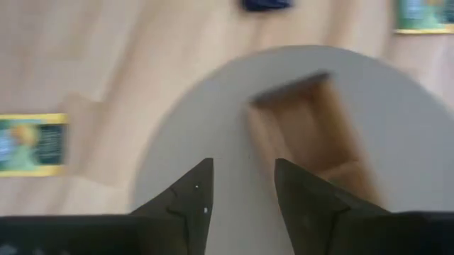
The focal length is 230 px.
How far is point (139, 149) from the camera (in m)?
0.242
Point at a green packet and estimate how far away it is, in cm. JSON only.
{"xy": [424, 17], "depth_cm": 25.8}
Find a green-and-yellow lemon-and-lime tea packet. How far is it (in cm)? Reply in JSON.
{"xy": [32, 132], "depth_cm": 24.2}
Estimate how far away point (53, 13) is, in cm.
26.0
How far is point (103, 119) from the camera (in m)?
0.245
